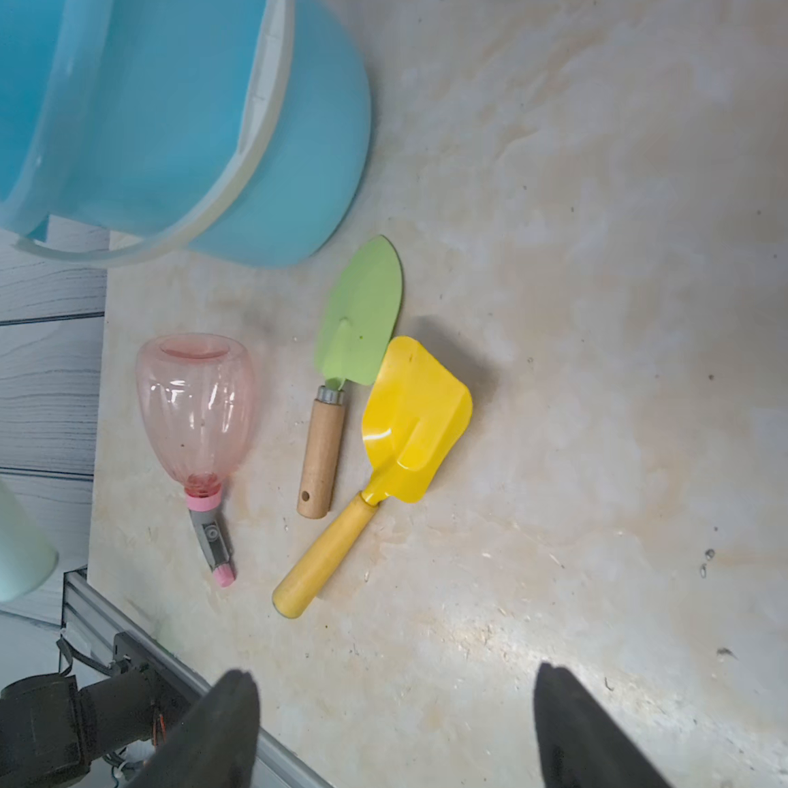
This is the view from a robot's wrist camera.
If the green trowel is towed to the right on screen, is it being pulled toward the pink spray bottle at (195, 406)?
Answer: no
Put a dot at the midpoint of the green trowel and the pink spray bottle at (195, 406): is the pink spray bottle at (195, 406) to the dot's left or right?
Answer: left
